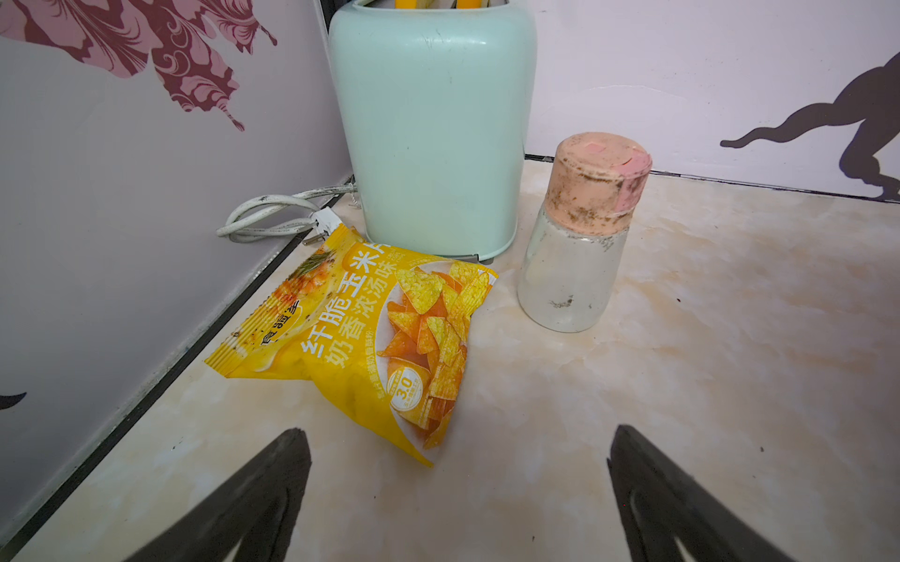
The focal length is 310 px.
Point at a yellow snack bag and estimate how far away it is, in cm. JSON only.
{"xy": [361, 326], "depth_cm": 17.5}
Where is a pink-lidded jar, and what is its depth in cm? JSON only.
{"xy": [601, 166], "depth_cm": 15.3}
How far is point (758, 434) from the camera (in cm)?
17.5
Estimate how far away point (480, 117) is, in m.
0.184
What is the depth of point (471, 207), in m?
0.220
